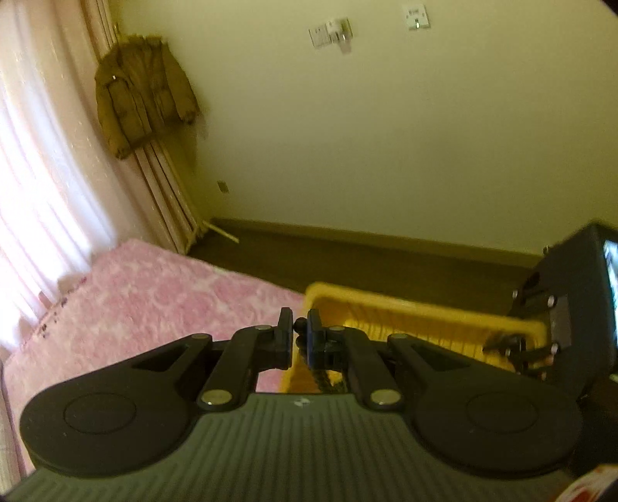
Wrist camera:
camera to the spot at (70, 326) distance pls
0.707 m.
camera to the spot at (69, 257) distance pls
1.307 m.
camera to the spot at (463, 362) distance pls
0.068 m.
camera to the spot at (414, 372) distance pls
0.068 m.
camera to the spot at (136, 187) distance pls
1.618 m.
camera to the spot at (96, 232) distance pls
1.443 m.
